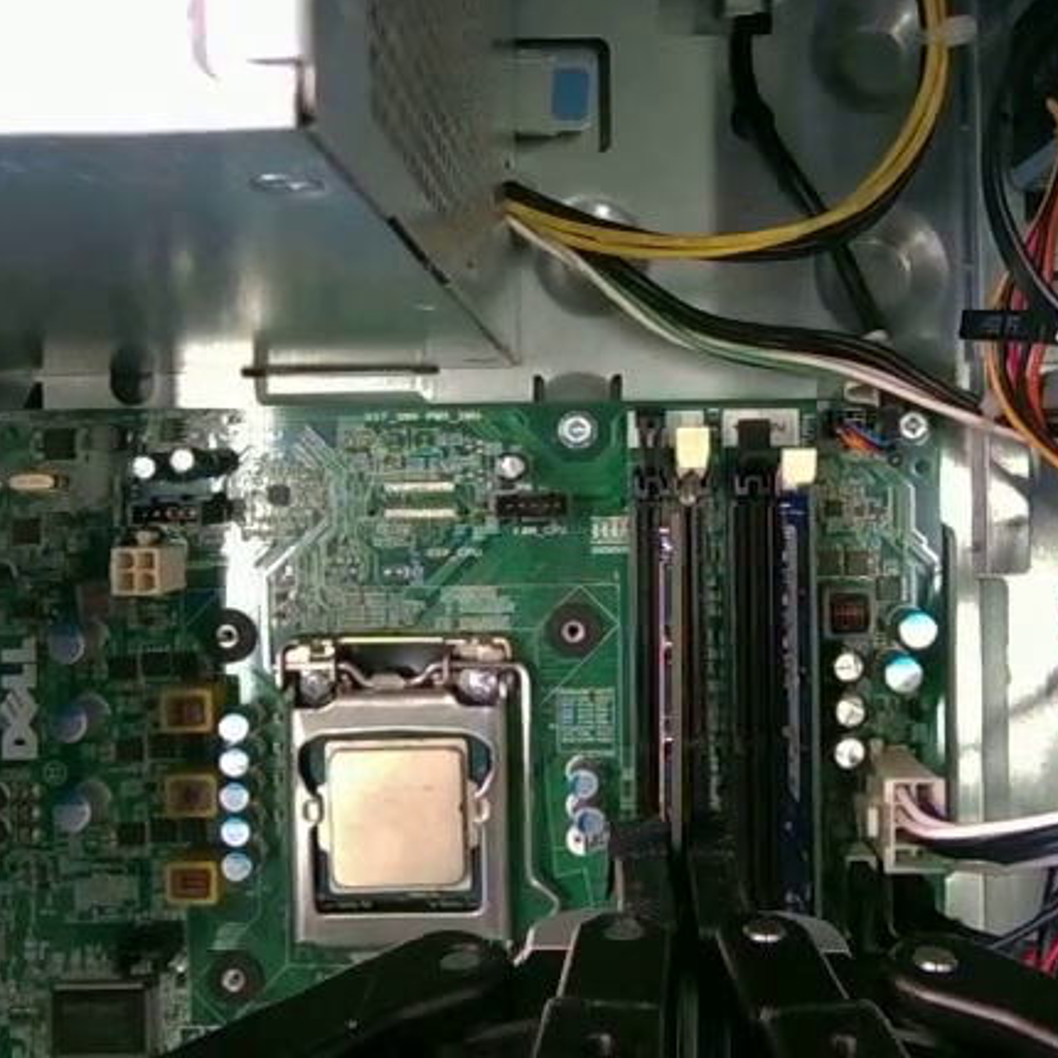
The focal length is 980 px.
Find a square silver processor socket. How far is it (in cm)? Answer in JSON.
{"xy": [399, 793], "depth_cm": 20.4}
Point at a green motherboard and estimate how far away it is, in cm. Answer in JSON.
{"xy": [252, 695], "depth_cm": 20.9}
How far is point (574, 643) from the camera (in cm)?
20.9
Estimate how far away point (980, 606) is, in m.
0.217
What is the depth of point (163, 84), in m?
0.069
